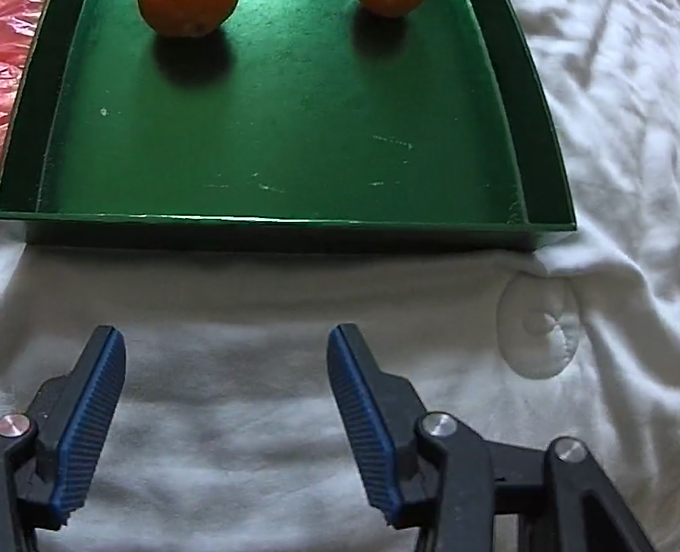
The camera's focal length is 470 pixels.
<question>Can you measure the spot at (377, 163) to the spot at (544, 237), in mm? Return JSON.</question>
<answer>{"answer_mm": 77}</answer>
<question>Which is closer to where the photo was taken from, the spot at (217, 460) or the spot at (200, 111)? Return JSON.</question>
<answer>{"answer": "spot at (217, 460)"}</answer>
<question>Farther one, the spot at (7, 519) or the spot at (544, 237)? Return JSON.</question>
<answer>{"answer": "spot at (544, 237)"}</answer>
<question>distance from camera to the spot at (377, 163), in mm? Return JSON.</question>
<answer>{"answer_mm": 192}</answer>
